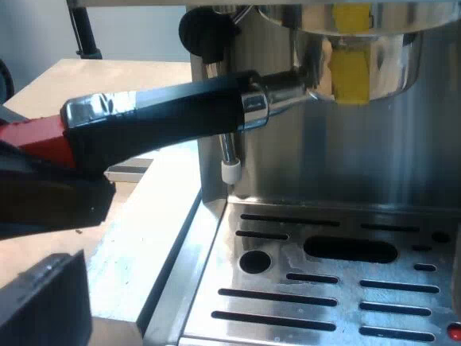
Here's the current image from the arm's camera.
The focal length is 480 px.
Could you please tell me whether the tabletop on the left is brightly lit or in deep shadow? The tabletop on the left is brightly lit.
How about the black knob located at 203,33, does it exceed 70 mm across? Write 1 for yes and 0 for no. 0
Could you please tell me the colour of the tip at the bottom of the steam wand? White.
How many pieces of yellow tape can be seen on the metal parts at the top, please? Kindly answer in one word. Two
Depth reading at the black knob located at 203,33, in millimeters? 264
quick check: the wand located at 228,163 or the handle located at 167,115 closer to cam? handle
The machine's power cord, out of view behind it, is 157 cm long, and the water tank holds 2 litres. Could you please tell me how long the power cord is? The power cord is 157 cm long.
